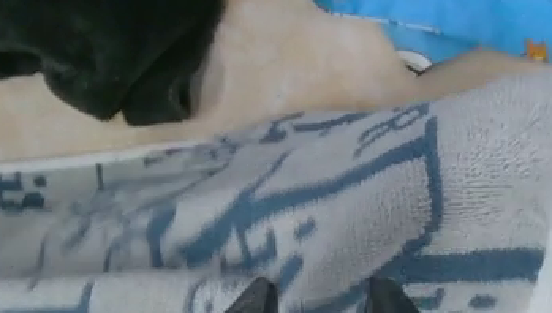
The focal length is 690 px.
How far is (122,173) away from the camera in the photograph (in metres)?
0.373

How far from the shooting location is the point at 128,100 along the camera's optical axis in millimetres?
344

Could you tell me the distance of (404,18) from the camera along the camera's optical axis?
321 mm

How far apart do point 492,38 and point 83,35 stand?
0.605ft

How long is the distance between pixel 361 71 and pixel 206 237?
0.111m

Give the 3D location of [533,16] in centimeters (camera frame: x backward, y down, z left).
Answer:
(-30.9, -6.5, -11.9)

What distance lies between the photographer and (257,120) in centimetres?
35.2

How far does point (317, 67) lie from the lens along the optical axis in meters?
0.344

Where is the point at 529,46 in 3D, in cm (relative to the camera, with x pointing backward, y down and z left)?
(-31.2, -5.1, -11.8)

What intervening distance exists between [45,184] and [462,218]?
228 mm

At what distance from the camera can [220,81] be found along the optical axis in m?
0.358

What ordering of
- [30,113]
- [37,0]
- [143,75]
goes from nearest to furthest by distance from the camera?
[37,0] → [143,75] → [30,113]

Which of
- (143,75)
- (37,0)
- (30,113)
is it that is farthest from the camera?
(30,113)

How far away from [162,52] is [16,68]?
6.8cm

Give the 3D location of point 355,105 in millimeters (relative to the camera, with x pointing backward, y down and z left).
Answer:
(-339, -25, -40)

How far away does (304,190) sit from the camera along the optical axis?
305 millimetres

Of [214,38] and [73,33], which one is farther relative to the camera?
[214,38]

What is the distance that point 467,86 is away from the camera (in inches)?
12.75

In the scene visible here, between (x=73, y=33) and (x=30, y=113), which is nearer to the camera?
(x=73, y=33)

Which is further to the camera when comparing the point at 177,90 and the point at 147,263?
the point at 177,90

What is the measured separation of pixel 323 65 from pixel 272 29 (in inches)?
1.27

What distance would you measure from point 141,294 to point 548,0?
22.1 cm

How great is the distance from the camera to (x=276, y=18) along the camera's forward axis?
0.350 m
